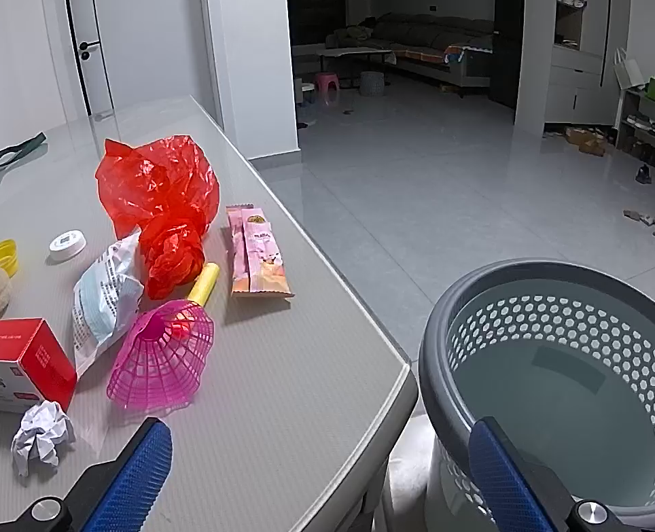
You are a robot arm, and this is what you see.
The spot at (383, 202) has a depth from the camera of 207.2 centimetres.
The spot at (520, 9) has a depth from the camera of 324.6 centimetres.
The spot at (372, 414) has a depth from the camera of 21.2 centimetres.
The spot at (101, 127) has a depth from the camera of 84.2 centimetres.
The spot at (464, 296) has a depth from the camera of 32.7 centimetres.
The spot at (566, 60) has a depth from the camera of 280.6 centimetres.
